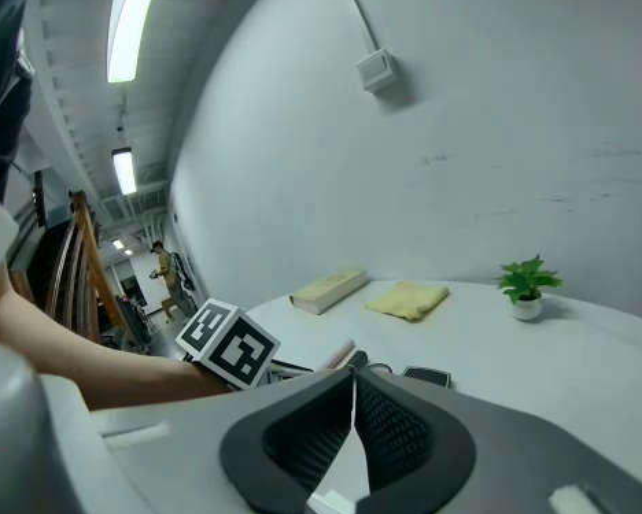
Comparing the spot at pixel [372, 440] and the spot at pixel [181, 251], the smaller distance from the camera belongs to the spot at pixel [372, 440].
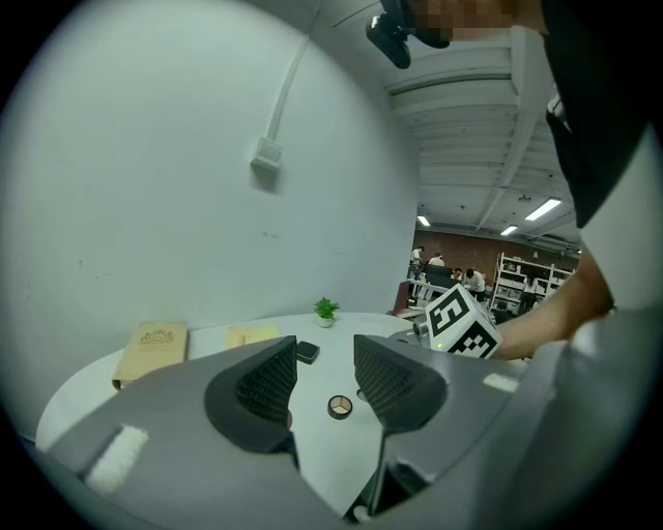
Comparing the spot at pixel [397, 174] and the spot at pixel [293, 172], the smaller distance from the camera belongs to the spot at pixel [293, 172].
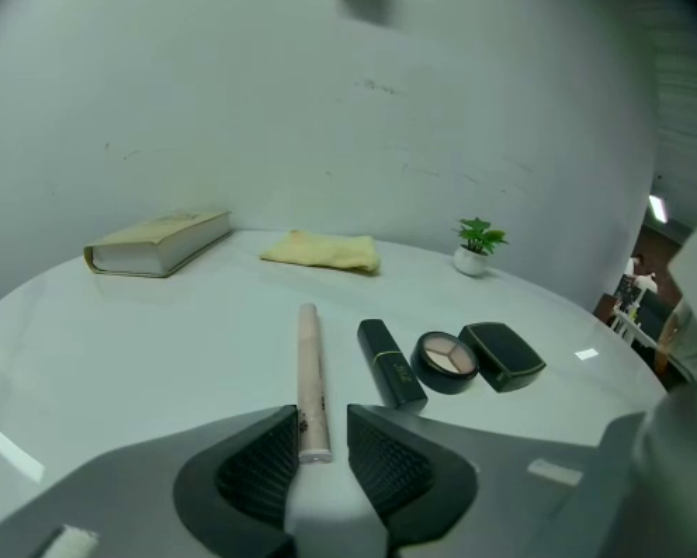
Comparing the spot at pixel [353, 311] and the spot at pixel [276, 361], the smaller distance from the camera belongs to the spot at pixel [276, 361].
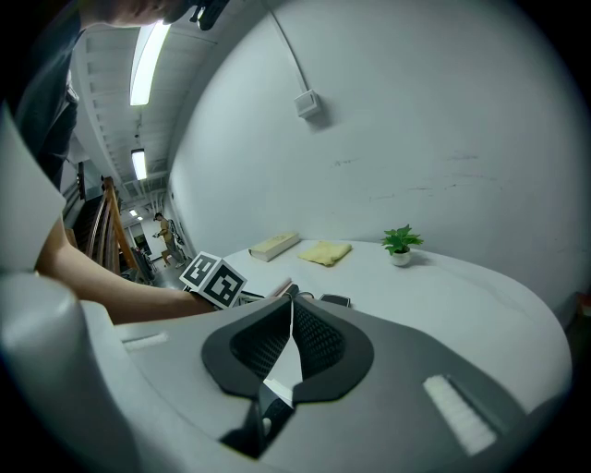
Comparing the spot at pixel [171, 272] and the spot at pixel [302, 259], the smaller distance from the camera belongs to the spot at pixel [302, 259].
